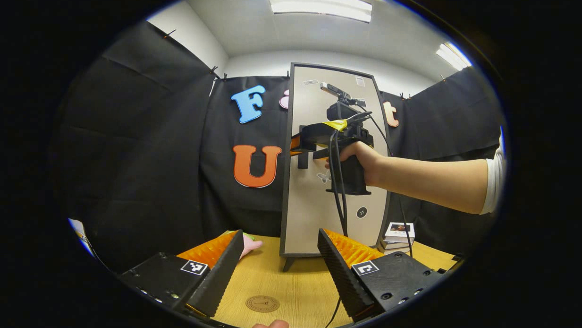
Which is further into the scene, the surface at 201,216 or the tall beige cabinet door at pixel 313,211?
The surface at 201,216
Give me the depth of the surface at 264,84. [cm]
102.1 centimetres
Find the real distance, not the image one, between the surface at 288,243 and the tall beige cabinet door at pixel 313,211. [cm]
15.2 centimetres
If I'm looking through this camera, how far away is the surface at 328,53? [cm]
140.8 centimetres
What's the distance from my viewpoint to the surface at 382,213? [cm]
43.5 centimetres
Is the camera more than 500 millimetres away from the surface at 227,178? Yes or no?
Yes
